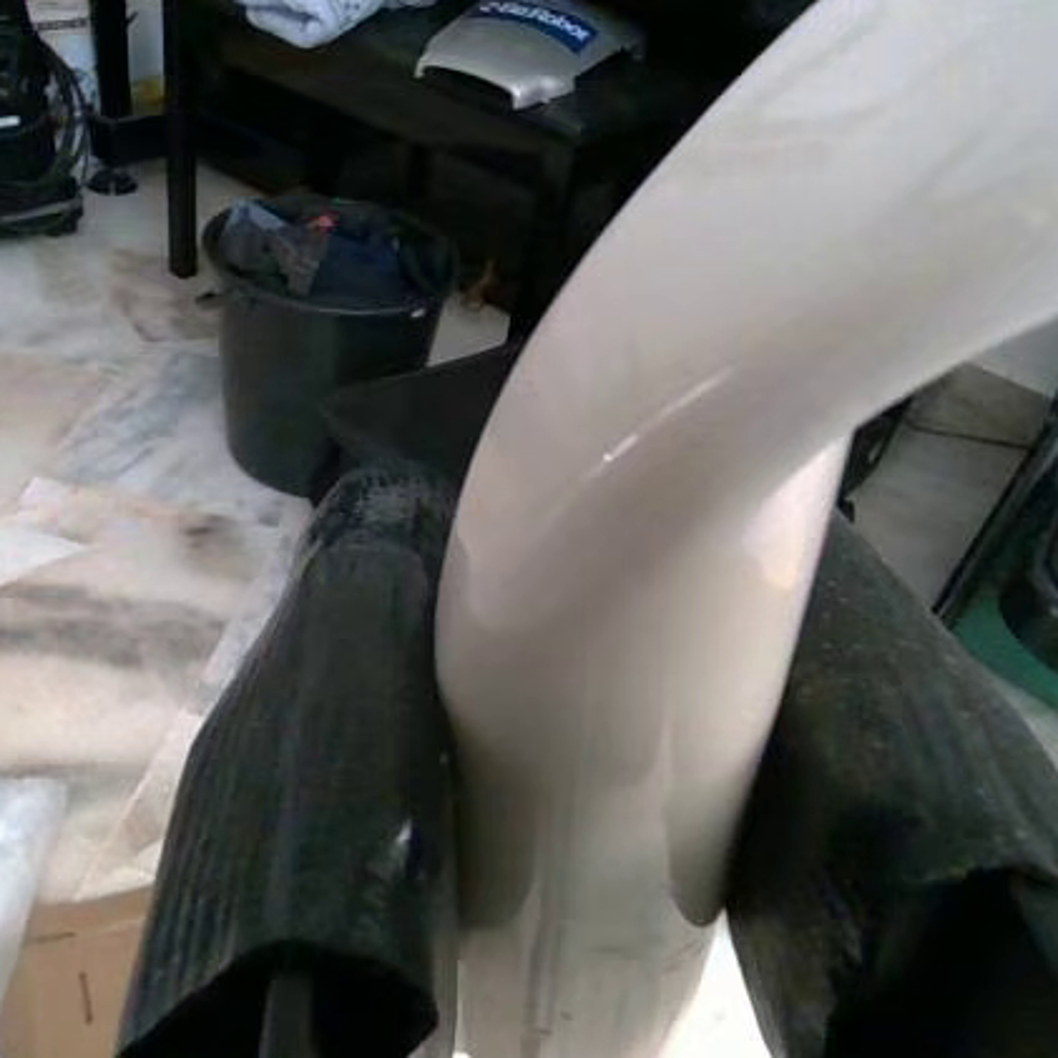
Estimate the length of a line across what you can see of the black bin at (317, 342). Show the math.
Real size: about 23.5 cm
Opposite edges: (222, 354), (436, 328)
Size in pixels = sqrt((436 - 222)^2 + (354 - 328)^2) = 216 px
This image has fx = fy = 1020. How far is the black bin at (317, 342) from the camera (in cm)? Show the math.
Depth = focal length * real size / size in pixels = 1020 * 23.5 / 216 = 111.0 cm
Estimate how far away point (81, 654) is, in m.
0.951
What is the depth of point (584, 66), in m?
1.031
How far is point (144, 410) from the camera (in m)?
1.258
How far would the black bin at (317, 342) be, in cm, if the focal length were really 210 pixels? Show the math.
Depth = focal length * real size / size in pixels = 210 * 23.5 / 216 = 22.8 cm
